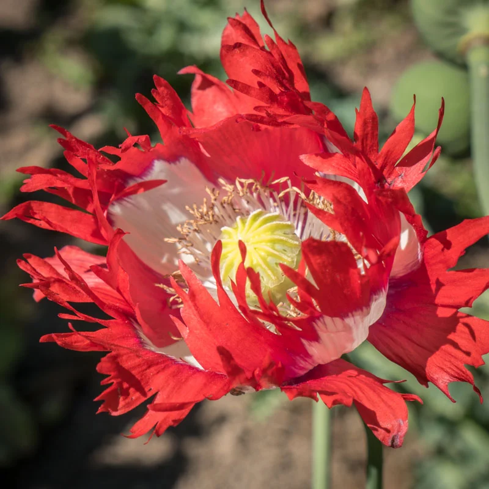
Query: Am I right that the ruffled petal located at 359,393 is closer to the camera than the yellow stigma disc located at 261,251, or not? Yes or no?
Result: yes
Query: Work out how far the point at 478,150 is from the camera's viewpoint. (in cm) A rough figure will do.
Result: about 25 centimeters
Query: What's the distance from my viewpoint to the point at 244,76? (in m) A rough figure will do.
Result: about 0.22 meters
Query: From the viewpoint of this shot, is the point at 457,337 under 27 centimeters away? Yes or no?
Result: yes
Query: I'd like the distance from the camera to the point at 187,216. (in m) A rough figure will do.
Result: about 0.25 meters
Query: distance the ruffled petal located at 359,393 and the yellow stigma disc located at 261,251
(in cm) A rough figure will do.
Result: about 5 centimeters
